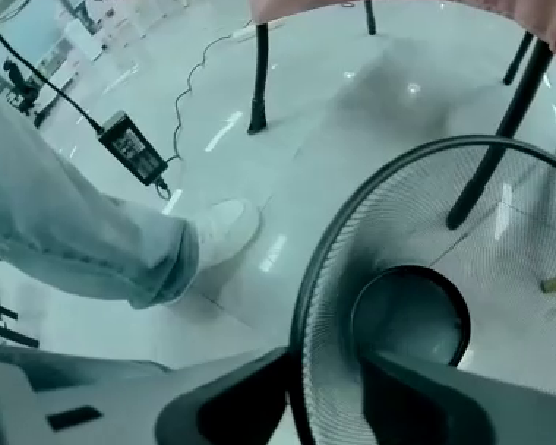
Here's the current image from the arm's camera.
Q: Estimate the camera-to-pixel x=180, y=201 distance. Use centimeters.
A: 54.1 cm
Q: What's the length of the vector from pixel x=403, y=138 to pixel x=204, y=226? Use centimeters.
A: 44.8 cm
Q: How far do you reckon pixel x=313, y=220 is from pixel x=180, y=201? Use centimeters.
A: 33.5 cm
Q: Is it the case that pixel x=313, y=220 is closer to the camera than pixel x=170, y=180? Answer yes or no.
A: Yes
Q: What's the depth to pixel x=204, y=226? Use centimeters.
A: 42.4 cm
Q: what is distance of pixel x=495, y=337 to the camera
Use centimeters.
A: 21.3 cm
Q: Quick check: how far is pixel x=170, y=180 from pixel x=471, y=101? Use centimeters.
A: 82.3 cm
